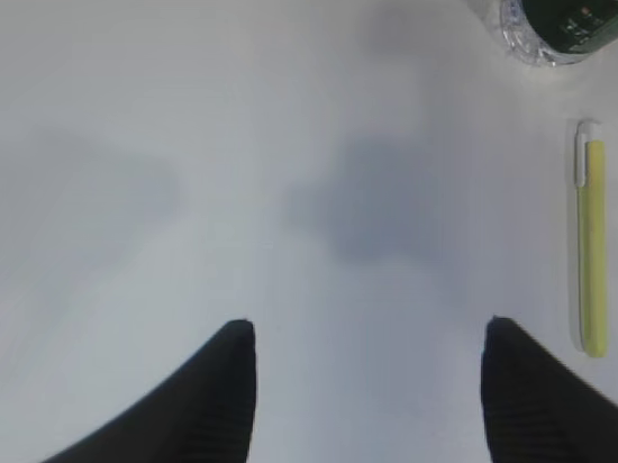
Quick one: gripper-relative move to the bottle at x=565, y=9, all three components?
right 3.7 inches; up 2.7 inches; forward 7.1 inches

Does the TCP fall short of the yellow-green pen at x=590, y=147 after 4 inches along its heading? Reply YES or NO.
YES

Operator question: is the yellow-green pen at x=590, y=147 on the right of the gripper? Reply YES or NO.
YES

